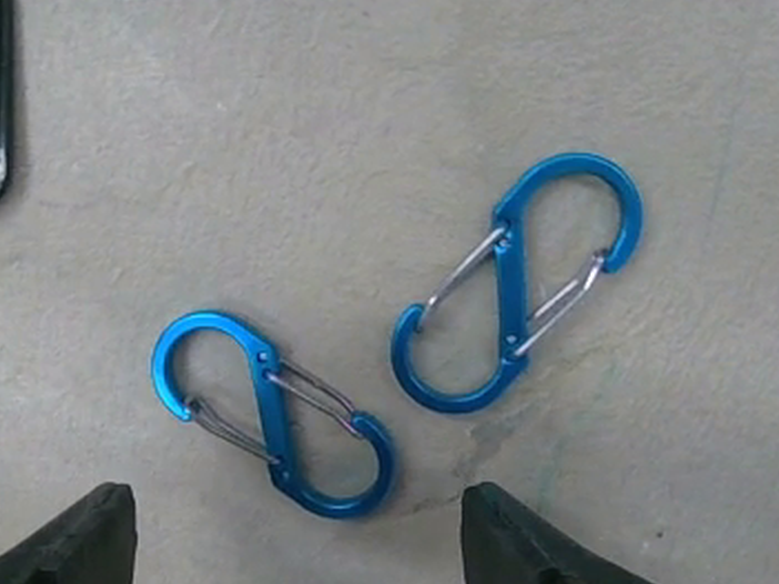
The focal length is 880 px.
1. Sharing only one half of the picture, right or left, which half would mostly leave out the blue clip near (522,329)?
Left.
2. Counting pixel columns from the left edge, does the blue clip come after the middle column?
Yes.
